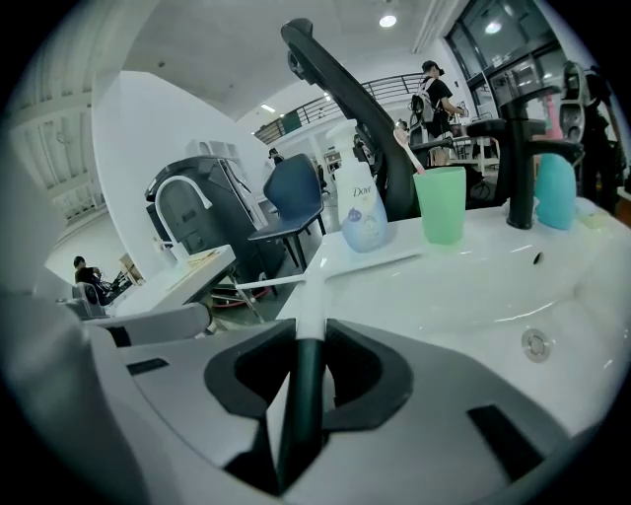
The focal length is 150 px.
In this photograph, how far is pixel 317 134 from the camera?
4387 mm

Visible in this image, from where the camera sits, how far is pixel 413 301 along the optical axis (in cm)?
11.9

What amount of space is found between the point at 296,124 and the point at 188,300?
6.175 m

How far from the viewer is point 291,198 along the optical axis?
3.211 ft

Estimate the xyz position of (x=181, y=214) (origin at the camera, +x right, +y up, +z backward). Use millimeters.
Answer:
(-797, 212, -711)

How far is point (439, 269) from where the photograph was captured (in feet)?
0.438

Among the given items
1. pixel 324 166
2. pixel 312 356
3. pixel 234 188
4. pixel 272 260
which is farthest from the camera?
pixel 324 166

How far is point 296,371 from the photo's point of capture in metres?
0.083

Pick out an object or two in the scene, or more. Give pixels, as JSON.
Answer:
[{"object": "blade", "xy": [266, 284]}, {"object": "handle", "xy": [299, 394]}]

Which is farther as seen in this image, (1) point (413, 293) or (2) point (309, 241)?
(2) point (309, 241)

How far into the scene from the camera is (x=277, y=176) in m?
0.979

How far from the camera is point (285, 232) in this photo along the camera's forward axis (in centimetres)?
70.0

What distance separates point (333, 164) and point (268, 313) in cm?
519.7

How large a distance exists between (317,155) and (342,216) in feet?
18.142

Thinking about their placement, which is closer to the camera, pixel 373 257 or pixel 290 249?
pixel 373 257

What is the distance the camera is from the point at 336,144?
15.8 cm

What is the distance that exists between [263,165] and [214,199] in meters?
3.094

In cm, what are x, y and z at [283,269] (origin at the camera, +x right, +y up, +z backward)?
(-25.5, -16.8, -121.6)
